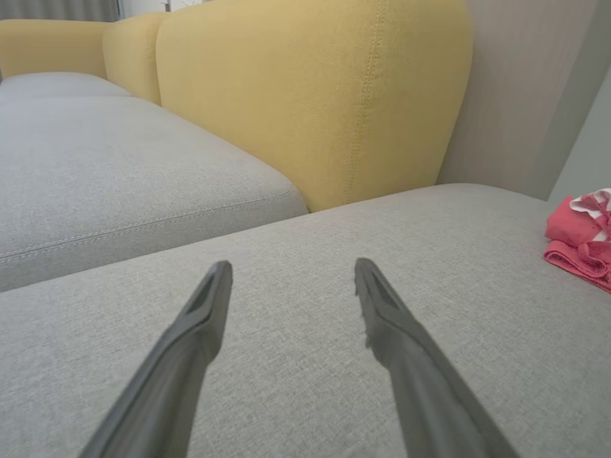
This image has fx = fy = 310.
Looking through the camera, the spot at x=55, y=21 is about 194.3 centimeters away.
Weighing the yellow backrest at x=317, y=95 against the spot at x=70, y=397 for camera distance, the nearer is the spot at x=70, y=397.
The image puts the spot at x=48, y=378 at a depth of 15.2 centimeters.
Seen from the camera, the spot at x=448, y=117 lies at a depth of 61.5 centimeters.
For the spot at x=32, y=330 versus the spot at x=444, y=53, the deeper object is the spot at x=444, y=53.
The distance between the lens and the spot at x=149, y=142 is 60.2 centimeters.
